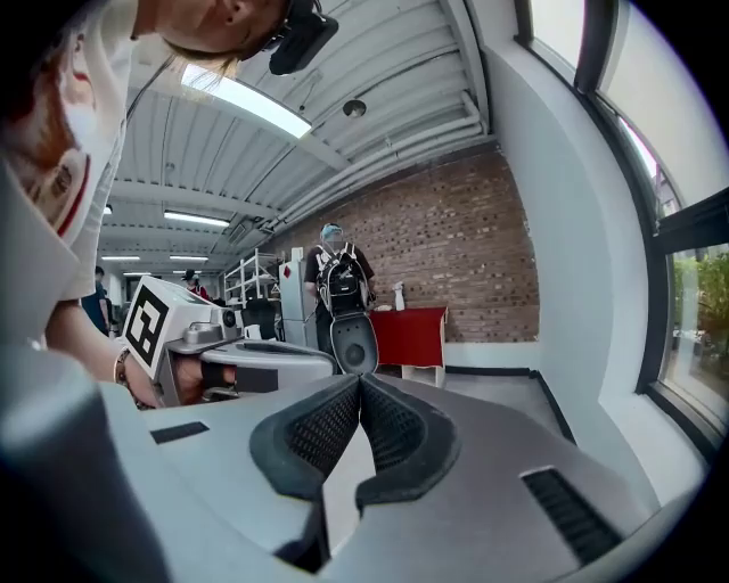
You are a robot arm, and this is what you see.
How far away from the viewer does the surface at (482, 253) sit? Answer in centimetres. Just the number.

151.6

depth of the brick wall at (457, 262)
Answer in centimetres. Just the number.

166.7

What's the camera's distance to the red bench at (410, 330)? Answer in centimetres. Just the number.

136.4

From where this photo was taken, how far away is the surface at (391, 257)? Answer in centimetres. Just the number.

210.5

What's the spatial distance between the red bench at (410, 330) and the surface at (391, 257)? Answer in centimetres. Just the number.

103.5

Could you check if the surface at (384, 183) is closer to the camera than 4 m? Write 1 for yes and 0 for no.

1

